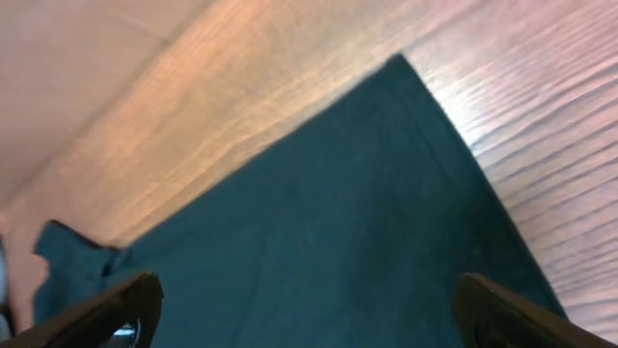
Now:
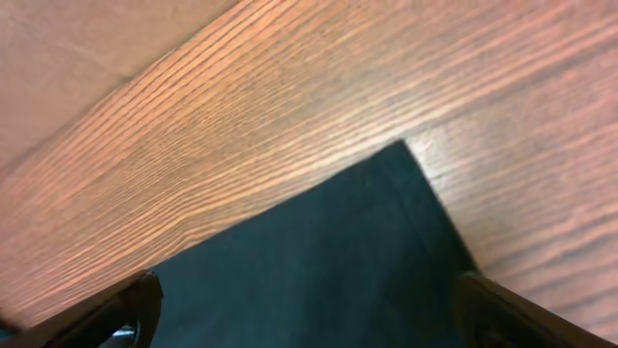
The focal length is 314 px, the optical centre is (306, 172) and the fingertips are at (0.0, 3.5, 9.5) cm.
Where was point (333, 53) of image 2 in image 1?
out of view
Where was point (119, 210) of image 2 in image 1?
[176, 150]
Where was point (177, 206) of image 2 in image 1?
[225, 139]
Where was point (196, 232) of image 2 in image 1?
[242, 156]
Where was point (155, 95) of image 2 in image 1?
[195, 52]
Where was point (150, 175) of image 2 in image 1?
[198, 118]
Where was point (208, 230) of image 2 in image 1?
[252, 152]
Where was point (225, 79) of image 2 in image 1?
[251, 29]
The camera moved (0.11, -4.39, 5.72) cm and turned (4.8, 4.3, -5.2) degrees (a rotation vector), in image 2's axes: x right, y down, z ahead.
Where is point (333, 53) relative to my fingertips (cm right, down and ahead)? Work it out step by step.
Same point in image 1: out of view, so can't triangulate
Depth: about 22.9 cm
Right of the camera = (x - centre x) * depth / focal length = (333 - 306) * 22.9 / 314 = 2.0 cm
Down from the camera = (y - centre y) * depth / focal length = (53 - 172) * 22.9 / 314 = -8.7 cm
Offset = (right, down, depth) - fingertips = (2.0, -8.7, 22.9) - (0.0, 3.5, 9.5) = (2.0, -12.2, 13.4) cm
Would the fingertips close on that exact spot? no
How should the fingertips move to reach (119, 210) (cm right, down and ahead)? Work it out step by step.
Same point in image 1: (176, 150)
Lens distortion: small
Without the rotation = (176, 150) rotated by (-4.8, -4.3, 5.2) degrees = (150, 163)
Disparity in y = 163 - 210 = -47 px
Pixels from centre = 163 - 172 = -9 px
Depth = (focal length * move down - pixels from centre * move ahead) / disparity = (314 * (-4.39) - (-9) * 5.72) / (-47) = (-1378.46 - (-51.48)) / (-47) = -1326.98 / (-47) = 28.2 cm
Right of the camera = (x - centre x) * depth / focal length = (119 - 306) * 28.2 / 314 = -16.8 cm
Down from the camera = (y - centre y) * depth / focal length = (210 - 172) * 28.2 / 314 = 3.4 cm
Offset = (right, down, depth) - fingertips = (-16.8, 3.4, 28.2) - (0.0, 3.5, 9.5) = (-16.8, -0.1, 18.7) cm
Would the fingertips close on that exact spot? no
